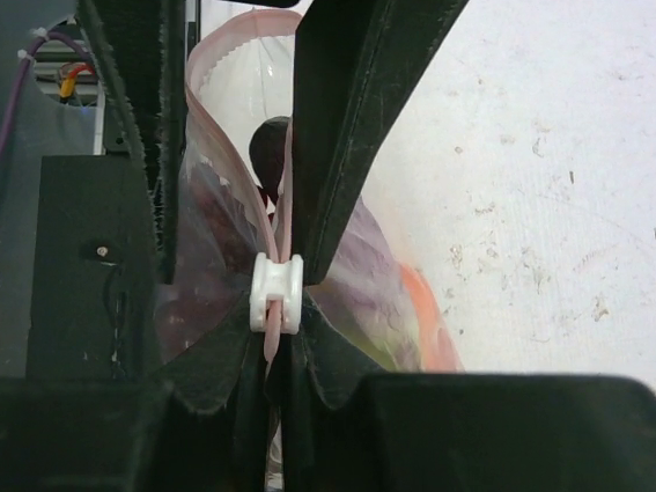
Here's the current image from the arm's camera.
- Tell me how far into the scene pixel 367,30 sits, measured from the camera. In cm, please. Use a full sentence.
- The estimated depth of pixel 367,30 from the camera is 9.4 centimeters.
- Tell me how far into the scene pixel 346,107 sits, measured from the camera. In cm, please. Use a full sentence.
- The estimated depth of pixel 346,107 from the camera is 10.3 centimeters.
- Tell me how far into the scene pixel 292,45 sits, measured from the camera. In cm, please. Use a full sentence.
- The estimated depth of pixel 292,45 from the camera is 47.5 centimeters.
